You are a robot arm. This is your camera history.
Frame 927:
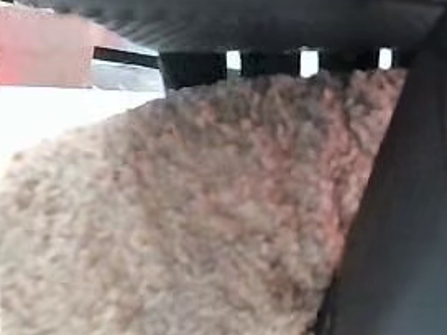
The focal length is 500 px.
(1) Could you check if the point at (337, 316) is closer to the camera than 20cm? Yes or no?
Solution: yes
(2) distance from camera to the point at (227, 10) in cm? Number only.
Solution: 7.0
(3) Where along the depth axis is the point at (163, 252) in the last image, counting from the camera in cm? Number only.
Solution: 9.5
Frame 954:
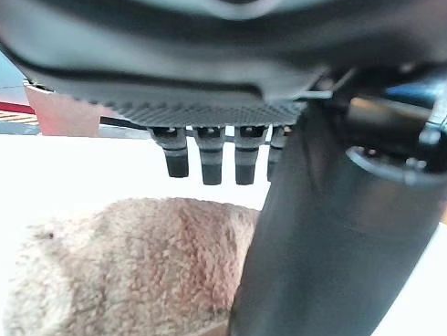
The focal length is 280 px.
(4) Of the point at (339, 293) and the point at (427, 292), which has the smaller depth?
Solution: point at (339, 293)
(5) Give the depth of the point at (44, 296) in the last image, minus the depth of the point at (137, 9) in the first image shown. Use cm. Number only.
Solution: 2.8
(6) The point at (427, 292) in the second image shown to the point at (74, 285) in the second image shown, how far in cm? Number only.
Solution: 24.0
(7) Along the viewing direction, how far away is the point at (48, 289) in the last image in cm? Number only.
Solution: 10.1
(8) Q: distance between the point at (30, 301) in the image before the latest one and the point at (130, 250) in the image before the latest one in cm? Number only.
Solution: 2.0
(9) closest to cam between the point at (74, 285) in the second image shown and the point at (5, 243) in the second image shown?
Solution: point at (74, 285) in the second image shown
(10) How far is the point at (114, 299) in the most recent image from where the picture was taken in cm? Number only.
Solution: 10.5
